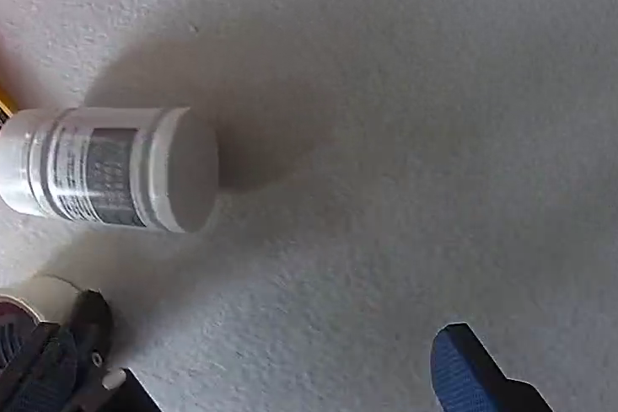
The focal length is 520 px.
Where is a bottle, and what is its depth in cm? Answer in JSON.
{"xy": [104, 169], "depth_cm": 14.8}
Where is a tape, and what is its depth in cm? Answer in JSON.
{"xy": [12, 321], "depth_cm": 17.1}
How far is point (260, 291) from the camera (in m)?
0.18
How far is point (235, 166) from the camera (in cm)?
17.8
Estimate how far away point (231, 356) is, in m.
0.18
